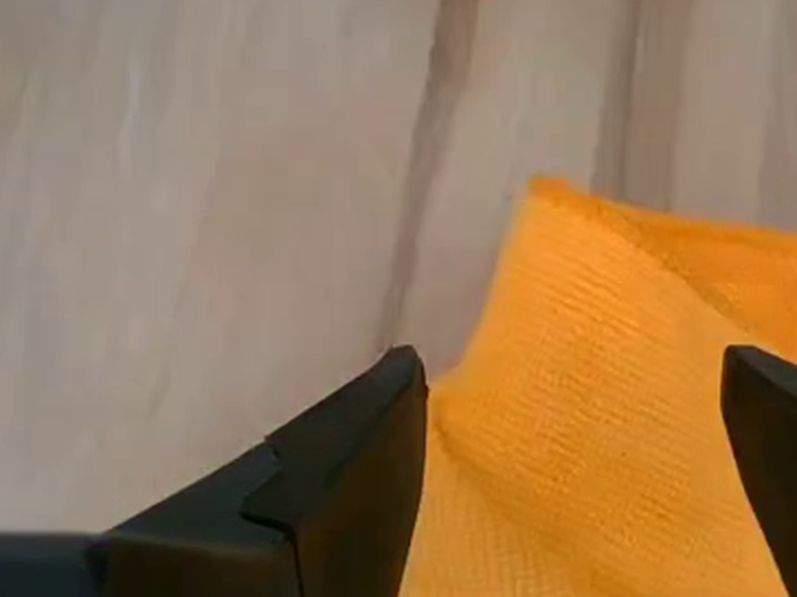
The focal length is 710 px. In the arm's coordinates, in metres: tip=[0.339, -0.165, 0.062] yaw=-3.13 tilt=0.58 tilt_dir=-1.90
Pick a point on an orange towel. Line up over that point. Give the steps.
Orange towel: at (589, 549)
Spot straight below the gripper: (508, 393)
Offset right in the image ≈ 0.019 m
Offset up in the image ≈ -0.033 m
Image right, in the arm's axes = (cos(yaw), sin(yaw)) = (cos(-3.13), sin(-3.13)) = (-1.000, -0.012)
Image up, in the arm's axes = (-sin(yaw), cos(yaw)) = (0.012, -1.000)
Move = offset right × image right + offset up × image up = 0.019 × (-1.000, -0.012) + (-0.033) × (0.012, -1.000) = (-0.019, 0.033) m
Target = tip + move = (0.339, -0.165) + (-0.019, 0.033) = (0.320, -0.132) m
Distance to move = √((-0.019)² + 0.033²) = 0.038 m
Lined up before moving (within 0.02 m)? 0.038 ≥ 0.02, so no
